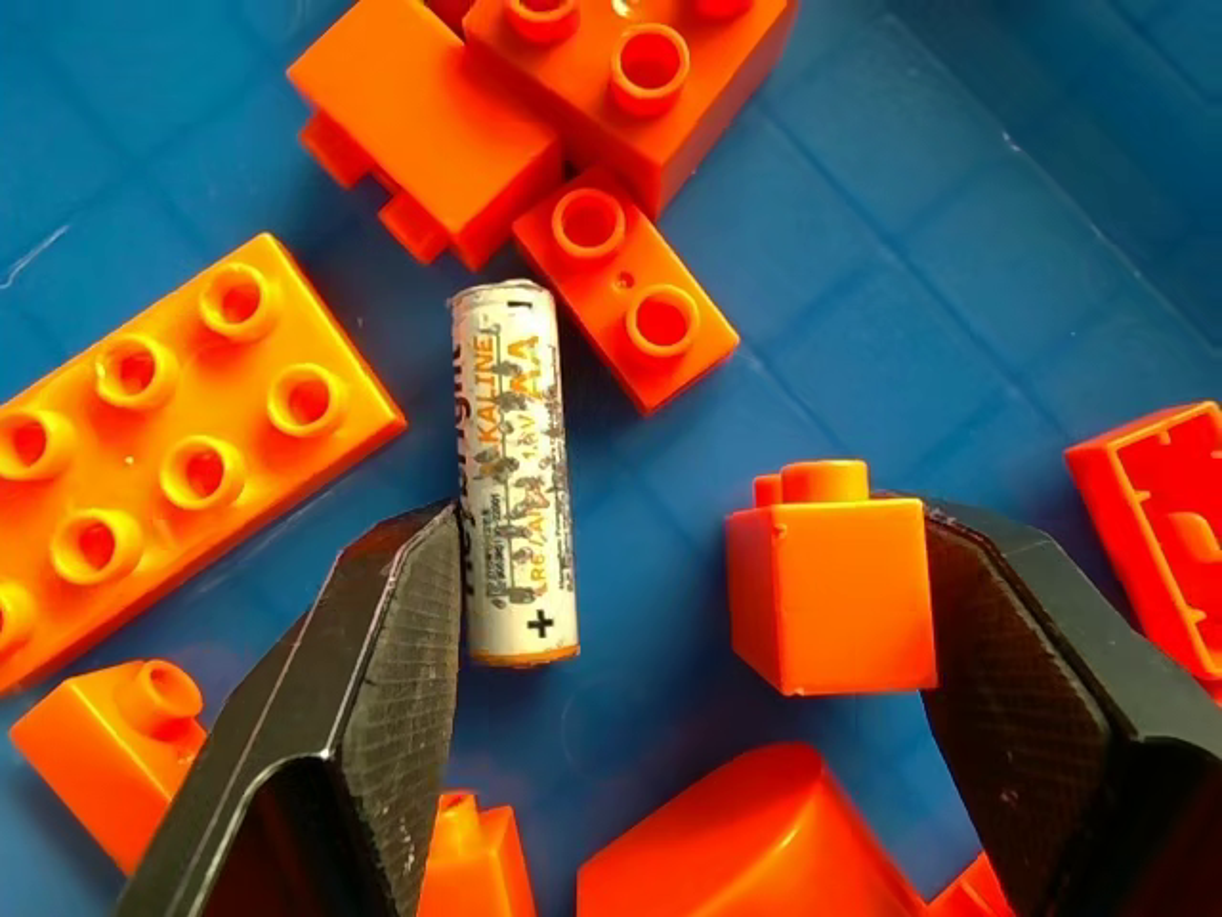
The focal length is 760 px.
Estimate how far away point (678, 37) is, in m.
0.09
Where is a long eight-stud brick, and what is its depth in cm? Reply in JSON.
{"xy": [163, 451], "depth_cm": 9.5}
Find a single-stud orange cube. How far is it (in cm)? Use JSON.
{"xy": [835, 595], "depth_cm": 7.9}
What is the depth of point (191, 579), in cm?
10.3
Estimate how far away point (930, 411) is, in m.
0.11
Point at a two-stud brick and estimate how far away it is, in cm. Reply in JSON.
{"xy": [627, 302], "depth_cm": 9.7}
